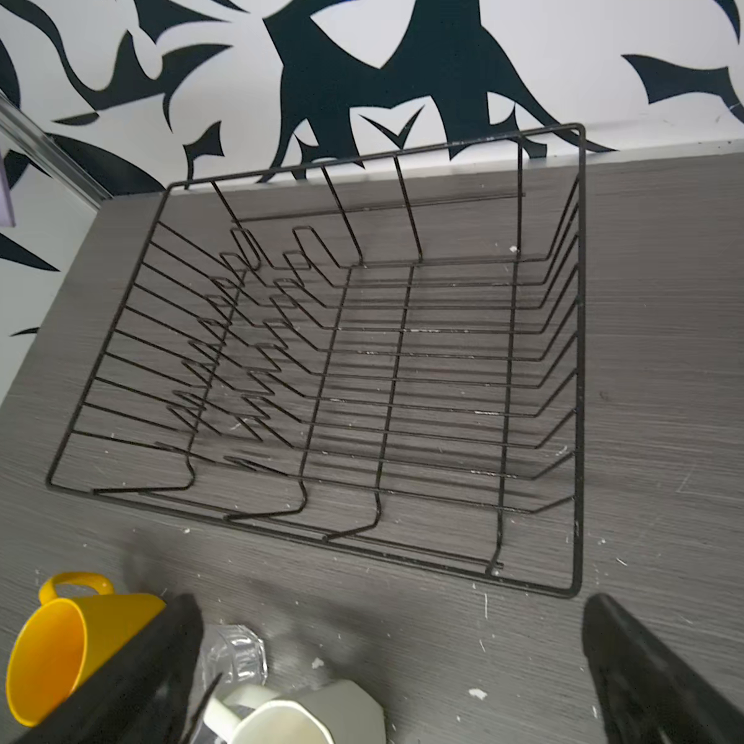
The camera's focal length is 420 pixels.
Judging by the wrist camera, the tool tip reaches alignment with the yellow mug by moving down.
Relative to the end effector, the yellow mug falls on the left.
The camera's distance to the yellow mug comes out to 35.2 cm.
